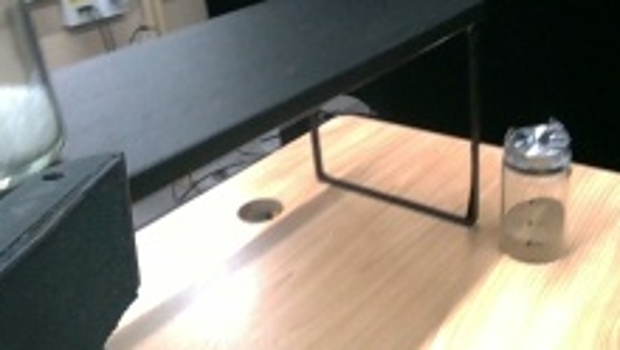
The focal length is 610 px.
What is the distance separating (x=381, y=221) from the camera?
2.140 feet

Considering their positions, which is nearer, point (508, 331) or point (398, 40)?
point (398, 40)

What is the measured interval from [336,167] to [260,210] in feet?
0.40

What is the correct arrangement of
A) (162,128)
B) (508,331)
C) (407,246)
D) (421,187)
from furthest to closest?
(421,187) > (407,246) > (508,331) > (162,128)

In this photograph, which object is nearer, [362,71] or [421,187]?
[362,71]

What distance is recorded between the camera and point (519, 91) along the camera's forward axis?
1.26m

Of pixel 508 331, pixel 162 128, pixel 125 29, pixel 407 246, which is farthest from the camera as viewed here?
pixel 125 29

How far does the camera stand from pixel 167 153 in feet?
0.97

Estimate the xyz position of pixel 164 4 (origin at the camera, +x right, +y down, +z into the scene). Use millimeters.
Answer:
(-424, -503, 1810)

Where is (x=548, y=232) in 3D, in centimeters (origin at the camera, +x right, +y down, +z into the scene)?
(21.2, 5.1, 53.4)

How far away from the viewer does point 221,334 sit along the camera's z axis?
20.86 inches

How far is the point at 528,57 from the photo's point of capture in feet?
4.02

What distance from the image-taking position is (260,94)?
35.6cm

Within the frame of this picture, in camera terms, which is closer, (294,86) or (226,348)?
(294,86)

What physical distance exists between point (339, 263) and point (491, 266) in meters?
0.14

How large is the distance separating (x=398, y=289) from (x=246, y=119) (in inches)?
11.18

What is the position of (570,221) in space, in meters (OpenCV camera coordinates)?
(0.266, 0.047, 0.611)

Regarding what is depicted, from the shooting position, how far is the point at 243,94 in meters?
0.36

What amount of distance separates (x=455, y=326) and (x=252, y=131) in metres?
0.27

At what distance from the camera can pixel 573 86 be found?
3.838 feet

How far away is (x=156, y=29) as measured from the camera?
1.82 metres

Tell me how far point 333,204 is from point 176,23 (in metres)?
1.33

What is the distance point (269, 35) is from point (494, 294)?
11.46 inches
